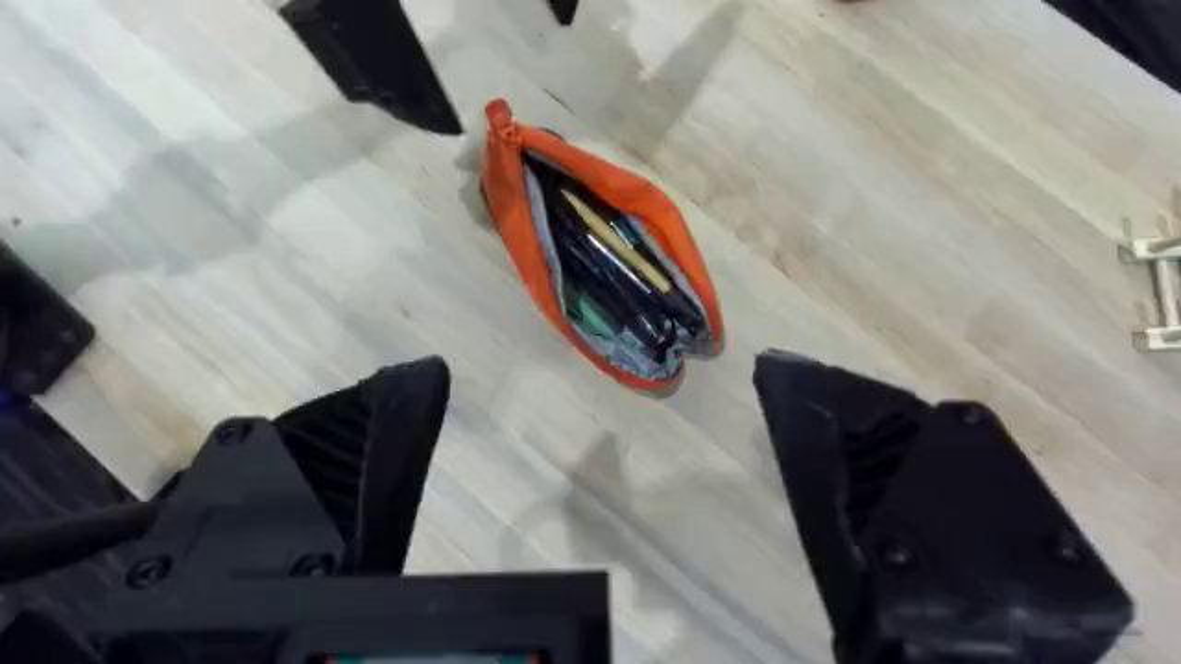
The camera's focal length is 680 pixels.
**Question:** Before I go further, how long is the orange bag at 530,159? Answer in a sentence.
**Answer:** The object referred to as the orange bag at 530,159 is roughly 21.7 centimetres long.

